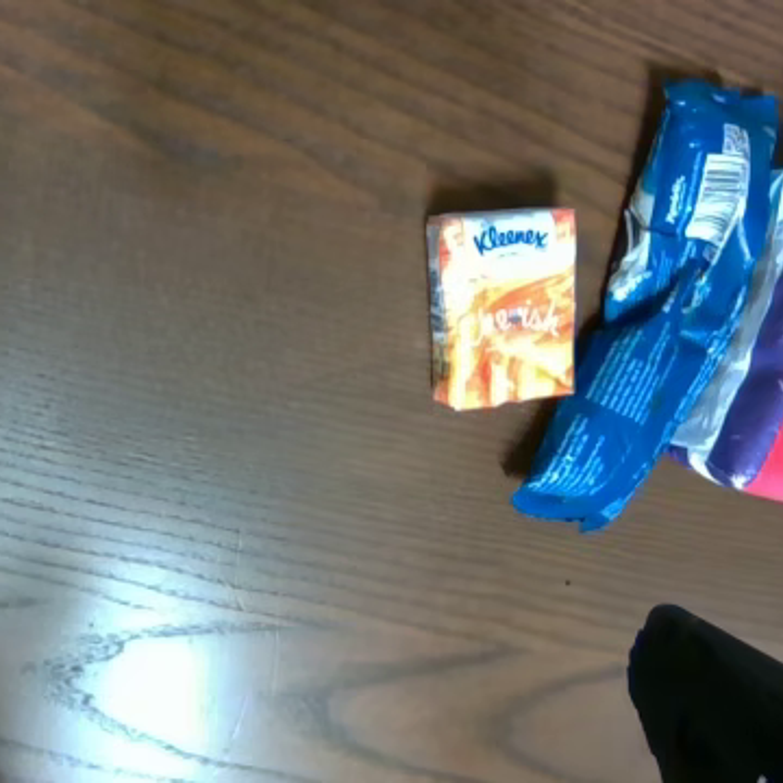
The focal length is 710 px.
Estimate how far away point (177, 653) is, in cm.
30.4
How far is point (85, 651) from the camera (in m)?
0.30
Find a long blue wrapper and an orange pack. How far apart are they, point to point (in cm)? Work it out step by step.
Long blue wrapper: pixel (701, 203), depth ≈ 26.8 cm
Orange pack: pixel (501, 253), depth ≈ 25.9 cm
Gap across the image ≈ 8.3 cm
Depth gap = 26.8 − 25.9 = 0.9 cm
Straight-line distance = √(gap across the image² + depth gap²) = √(8.3² + 0.9²) = 8.3 cm
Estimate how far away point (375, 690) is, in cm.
32.8
